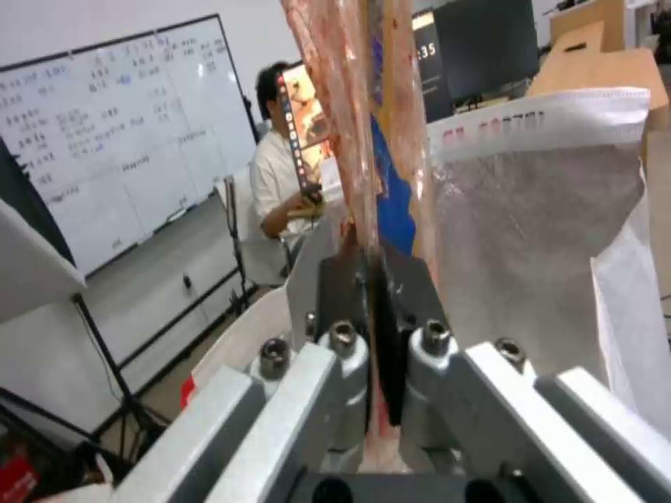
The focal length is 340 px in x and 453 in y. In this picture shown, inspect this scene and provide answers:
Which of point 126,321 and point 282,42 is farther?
point 282,42

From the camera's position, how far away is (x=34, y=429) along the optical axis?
80.12 inches

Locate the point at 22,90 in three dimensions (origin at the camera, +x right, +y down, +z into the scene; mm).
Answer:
(-1902, -741, 2045)

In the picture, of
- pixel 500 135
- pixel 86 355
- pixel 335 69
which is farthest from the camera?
pixel 86 355

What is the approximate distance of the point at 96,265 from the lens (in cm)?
228.7

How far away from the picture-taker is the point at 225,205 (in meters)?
2.138

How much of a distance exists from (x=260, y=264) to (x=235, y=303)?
3.605 feet

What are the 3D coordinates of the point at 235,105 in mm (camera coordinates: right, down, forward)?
(-927, -1035, 3178)

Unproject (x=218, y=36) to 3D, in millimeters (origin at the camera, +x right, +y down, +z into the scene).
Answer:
(-1035, -1444, 3006)

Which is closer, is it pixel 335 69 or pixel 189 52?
pixel 335 69

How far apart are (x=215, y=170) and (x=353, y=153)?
309.1cm

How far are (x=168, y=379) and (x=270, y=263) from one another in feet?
4.452

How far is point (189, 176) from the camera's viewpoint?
2801 mm

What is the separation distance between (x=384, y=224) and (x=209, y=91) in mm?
3210

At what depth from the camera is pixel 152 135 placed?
8.529ft

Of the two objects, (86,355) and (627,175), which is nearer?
(627,175)

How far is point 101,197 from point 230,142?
3.756 ft

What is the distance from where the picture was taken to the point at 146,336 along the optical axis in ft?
8.792

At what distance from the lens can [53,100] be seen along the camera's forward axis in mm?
2156

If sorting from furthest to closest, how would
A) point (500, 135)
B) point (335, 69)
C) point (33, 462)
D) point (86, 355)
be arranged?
point (86, 355) → point (33, 462) → point (500, 135) → point (335, 69)

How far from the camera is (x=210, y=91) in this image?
297.4cm

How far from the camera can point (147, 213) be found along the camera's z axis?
8.318ft

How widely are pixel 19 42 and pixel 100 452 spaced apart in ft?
6.354
